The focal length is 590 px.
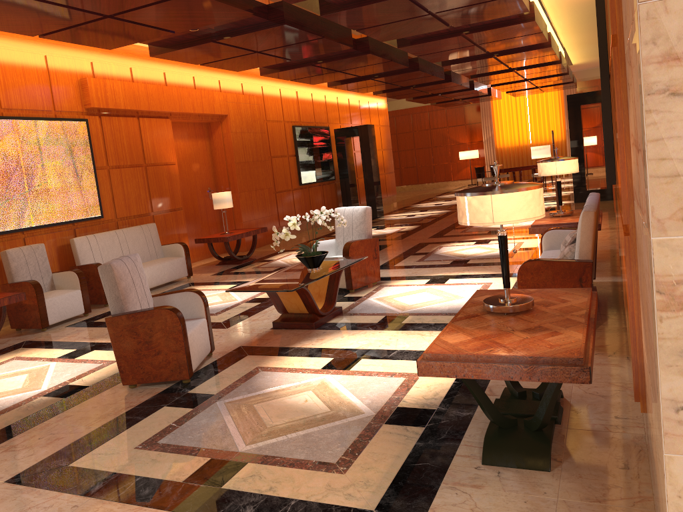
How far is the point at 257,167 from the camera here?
12.4m

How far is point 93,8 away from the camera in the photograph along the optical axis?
18.9 ft

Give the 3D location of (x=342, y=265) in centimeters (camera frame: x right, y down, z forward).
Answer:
(1, 33, 598)

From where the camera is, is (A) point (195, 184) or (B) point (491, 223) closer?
(B) point (491, 223)

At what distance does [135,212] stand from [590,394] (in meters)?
7.70

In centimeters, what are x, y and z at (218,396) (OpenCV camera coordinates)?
(-85, 114, 410)

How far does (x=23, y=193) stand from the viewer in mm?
7553

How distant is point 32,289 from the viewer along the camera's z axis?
6677 mm

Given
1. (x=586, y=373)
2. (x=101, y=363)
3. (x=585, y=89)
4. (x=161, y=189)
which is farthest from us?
(x=585, y=89)

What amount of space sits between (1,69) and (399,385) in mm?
6599

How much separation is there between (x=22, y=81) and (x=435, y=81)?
10217mm

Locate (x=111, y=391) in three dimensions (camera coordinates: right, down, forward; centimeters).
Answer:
(-173, 120, 446)

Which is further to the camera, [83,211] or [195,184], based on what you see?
[195,184]

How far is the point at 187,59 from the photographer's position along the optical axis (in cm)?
865

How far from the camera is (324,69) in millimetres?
10854

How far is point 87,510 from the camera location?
281 cm

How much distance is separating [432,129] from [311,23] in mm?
19296

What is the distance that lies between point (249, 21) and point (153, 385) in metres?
4.70

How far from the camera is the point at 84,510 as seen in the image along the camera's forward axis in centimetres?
282

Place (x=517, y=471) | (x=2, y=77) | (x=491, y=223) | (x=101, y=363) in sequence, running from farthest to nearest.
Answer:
(x=2, y=77) > (x=101, y=363) > (x=491, y=223) > (x=517, y=471)

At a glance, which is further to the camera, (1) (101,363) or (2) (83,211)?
(2) (83,211)

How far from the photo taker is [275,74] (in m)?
10.8

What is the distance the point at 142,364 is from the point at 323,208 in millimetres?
2330
